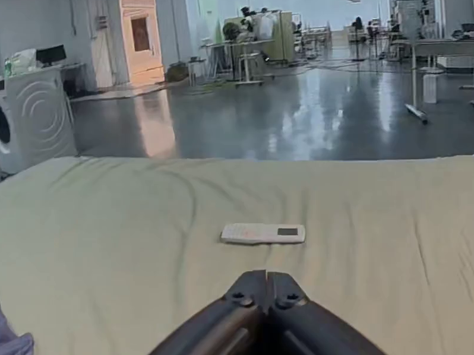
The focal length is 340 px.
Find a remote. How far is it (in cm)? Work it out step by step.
Position in the image: (241, 233)
Endpoints: (221, 233), (304, 233)
Size in pixels = 304 - 221 = 83 px
Actual size ~ 15.9 cm
Depth = focal length * actual size / size in pixels = 340 * 15.9 / 83 = 65.1 cm
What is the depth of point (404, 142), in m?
2.472
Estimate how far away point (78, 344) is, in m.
0.376
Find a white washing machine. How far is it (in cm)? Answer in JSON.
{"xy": [27, 113], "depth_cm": 228.0}
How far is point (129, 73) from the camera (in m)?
7.326
